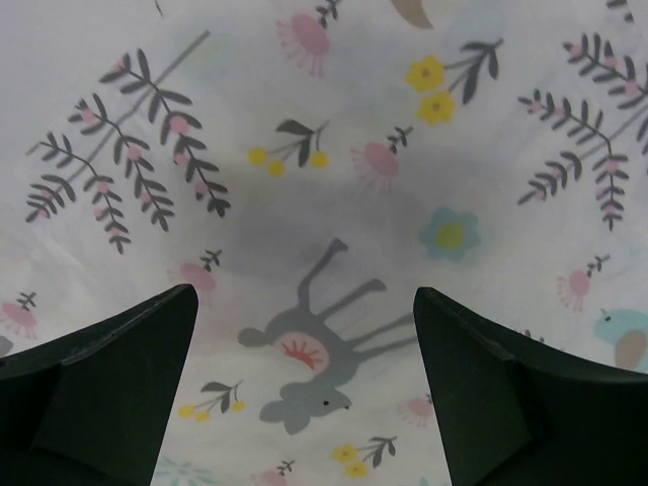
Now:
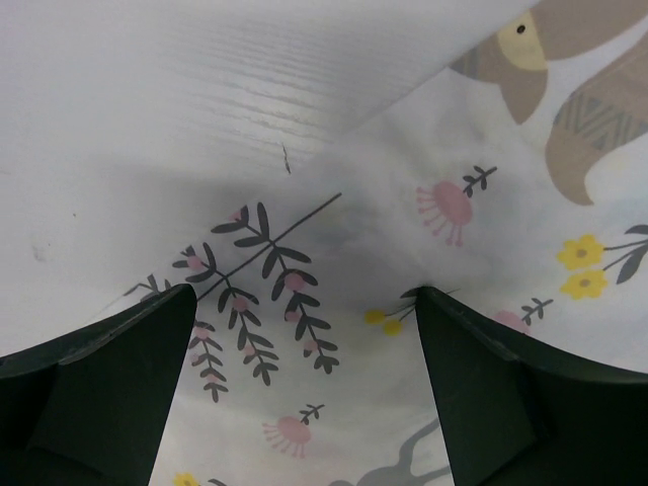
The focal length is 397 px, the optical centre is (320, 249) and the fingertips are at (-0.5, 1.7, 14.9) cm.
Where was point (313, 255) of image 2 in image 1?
[193, 96]
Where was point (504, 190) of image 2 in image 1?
[354, 18]
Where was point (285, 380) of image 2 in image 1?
[181, 225]
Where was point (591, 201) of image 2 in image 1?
[431, 24]
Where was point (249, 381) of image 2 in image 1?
[148, 228]
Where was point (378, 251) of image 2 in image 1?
[250, 88]
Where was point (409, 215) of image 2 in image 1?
[273, 49]
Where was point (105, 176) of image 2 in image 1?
out of view
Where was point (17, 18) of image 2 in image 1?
out of view
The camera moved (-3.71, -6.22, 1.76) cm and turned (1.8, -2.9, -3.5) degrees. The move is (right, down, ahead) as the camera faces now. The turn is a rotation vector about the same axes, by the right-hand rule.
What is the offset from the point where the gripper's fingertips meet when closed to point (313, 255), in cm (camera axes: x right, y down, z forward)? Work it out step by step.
In image 1: (193, 96)
Lens distortion: small
Without the rotation = (193, 96) rotated by (-1.8, 2.9, 3.5) degrees = (225, 106)
Shift in y = 106 − 255 = -149 px
Pixels from centre = 106 − 249 = -143 px
Depth = (focal length × move down − pixels from centre × move ahead) ÷ shift = (397 × (-6.22) − (-143) × 1.76) ÷ (-149) = (-2469.34 − (-251.68)) ÷ (-149) = -2217.66 ÷ (-149) = 14.9 cm
Right of the camera = (x − centre x) × depth ÷ focal length = (313 − 320) × 14.9 ÷ 397 = -0.3 cm
Down from the camera = (y − centre y) × depth ÷ focal length = (255 − 249) × 14.9 ÷ 397 = 0.2 cm
Offset = (right, down, depth) − fingertips = (-0.3, 0.2, 14.9) − (-0.5, 1.7, 14.9) = (0.2, -1.5, 0.0) cm
Between the fingers? maybe
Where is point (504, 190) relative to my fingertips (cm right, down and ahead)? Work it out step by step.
In image 1: (354, 18)
Lens distortion: small
Without the rotation = (354, 18) rotated by (-1.8, 2.9, 3.5) degrees = (387, 36)
Shift in y = 36 − 190 = -154 px
Pixels from centre = 36 − 249 = -213 px
Depth = (focal length × move down − pixels from centre × move ahead) ÷ shift = (397 × (-6.22) − (-213) × 1.76) ÷ (-154) = (-2469.34 − (-374.88)) ÷ (-154) = -2094.46 ÷ (-154) = 13.6 cm
Right of the camera = (x − centre x) × depth ÷ focal length = (504 − 320) × 13.6 ÷ 397 = 6.3 cm
Down from the camera = (y − centre y) × depth ÷ focal length = (190 − 249) × 13.6 ÷ 397 = -2.0 cm
Offset = (right, down, depth) − fingertips = (6.3, -2.0, 13.6) − (-0.5, 1.7, 14.9) = (6.8, -3.7, -1.3) cm
Between the fingers? no
